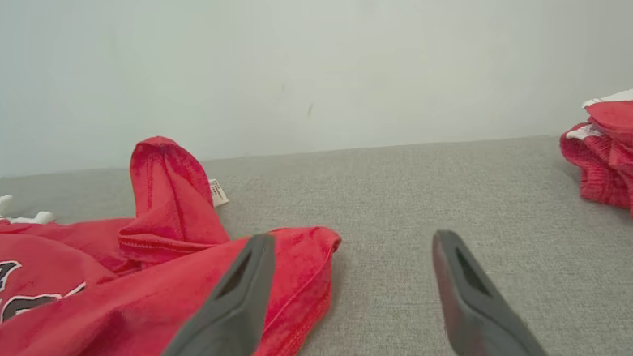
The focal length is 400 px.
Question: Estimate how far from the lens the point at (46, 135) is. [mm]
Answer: 700 mm

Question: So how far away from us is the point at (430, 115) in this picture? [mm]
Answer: 555 mm

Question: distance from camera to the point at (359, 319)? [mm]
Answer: 219 mm

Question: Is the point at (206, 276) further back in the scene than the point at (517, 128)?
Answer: nope

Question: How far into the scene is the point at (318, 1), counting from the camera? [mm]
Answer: 519 mm

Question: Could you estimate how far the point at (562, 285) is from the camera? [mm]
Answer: 212 mm

